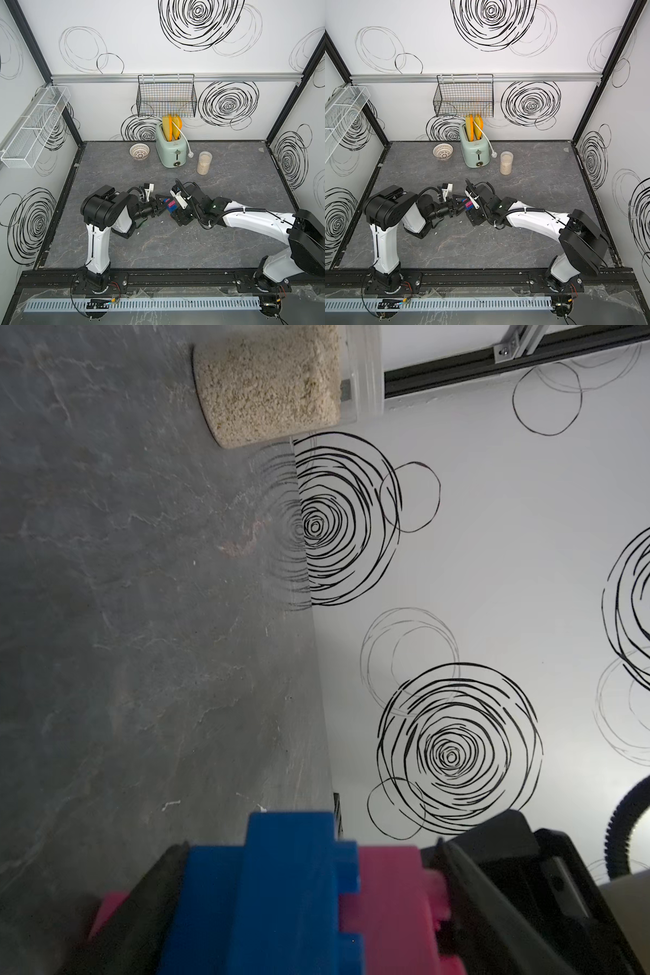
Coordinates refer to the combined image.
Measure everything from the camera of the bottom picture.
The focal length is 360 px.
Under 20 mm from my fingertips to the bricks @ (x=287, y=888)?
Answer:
No.
